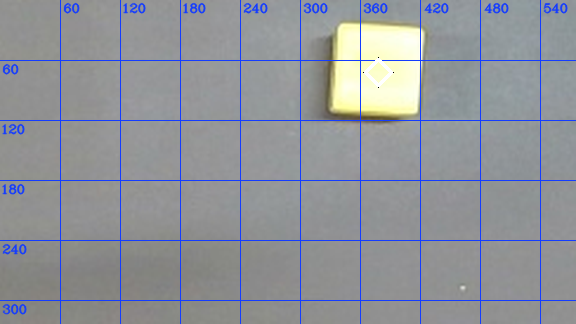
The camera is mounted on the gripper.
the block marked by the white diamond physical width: 6 cm.
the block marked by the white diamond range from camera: 53 cm.
